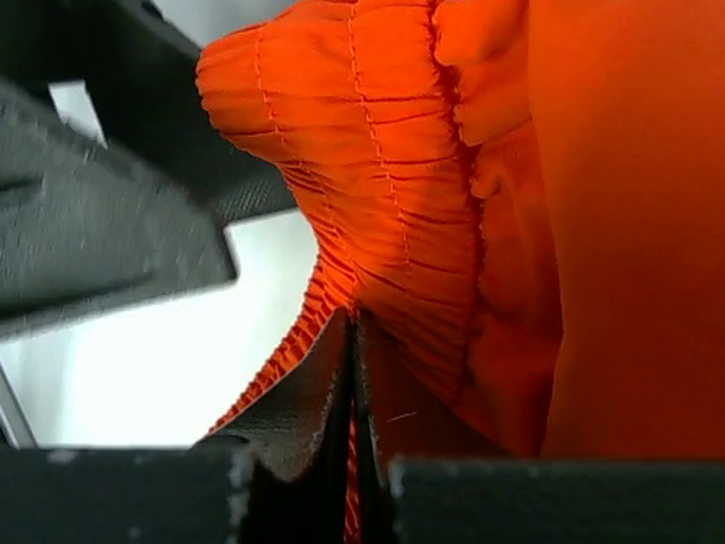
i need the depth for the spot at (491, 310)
13.6 cm
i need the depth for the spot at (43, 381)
36.6 cm
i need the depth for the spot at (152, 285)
12.5 cm
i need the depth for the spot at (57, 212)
12.7 cm
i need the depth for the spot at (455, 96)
12.5 cm
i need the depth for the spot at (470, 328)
13.7 cm
